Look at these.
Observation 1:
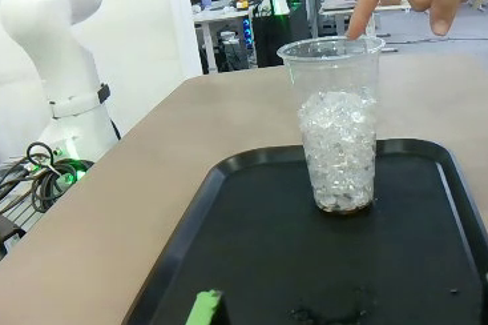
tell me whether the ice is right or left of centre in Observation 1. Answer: right
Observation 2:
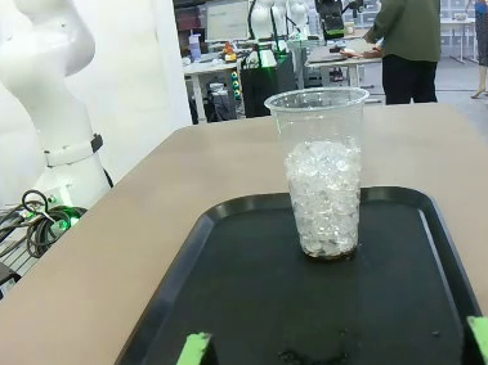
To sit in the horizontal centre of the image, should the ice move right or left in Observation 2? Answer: left
